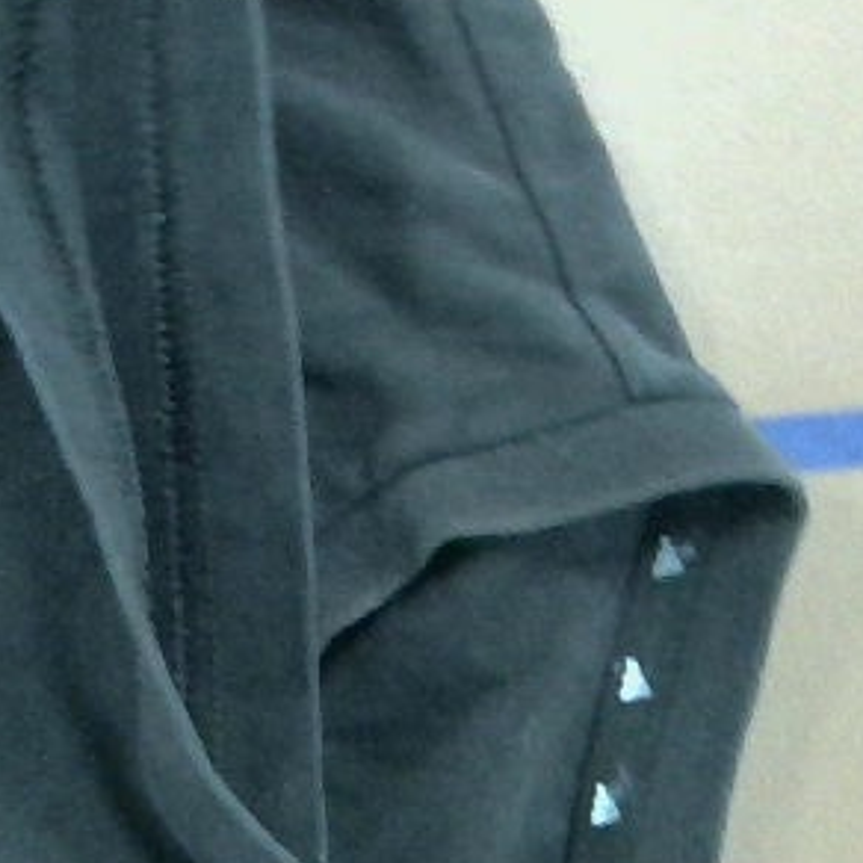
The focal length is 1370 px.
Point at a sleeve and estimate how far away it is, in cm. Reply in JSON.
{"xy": [560, 524], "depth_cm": 19.6}
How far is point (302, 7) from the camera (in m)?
0.212
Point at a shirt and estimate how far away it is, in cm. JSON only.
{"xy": [54, 530], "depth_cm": 19.1}
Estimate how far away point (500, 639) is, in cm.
20.0
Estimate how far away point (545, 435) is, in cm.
19.6
